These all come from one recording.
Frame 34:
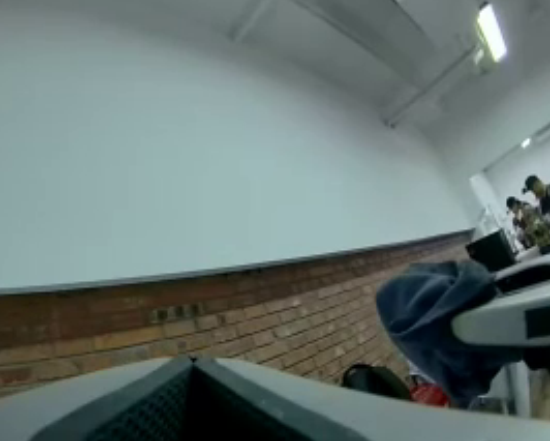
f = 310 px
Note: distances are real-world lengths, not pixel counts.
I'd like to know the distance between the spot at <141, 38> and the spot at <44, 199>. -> ~115 cm
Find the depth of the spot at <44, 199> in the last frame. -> ~74 cm
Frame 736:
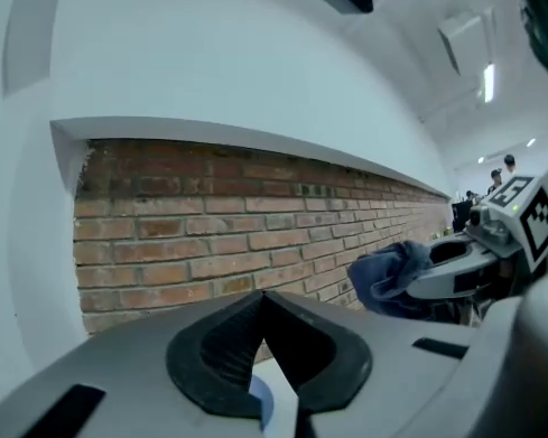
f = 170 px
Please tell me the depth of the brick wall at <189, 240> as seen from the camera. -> ~41 cm
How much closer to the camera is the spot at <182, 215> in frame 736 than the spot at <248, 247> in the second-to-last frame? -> 83 cm
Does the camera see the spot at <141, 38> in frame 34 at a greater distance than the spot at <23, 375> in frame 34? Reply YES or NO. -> YES
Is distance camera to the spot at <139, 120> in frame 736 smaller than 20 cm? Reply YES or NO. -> NO
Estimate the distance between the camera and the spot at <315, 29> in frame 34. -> ~242 cm
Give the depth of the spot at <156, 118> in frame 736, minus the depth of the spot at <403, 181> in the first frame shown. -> -276 cm
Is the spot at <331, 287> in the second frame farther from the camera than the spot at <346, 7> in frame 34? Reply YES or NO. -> NO
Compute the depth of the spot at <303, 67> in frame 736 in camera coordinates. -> ~58 cm
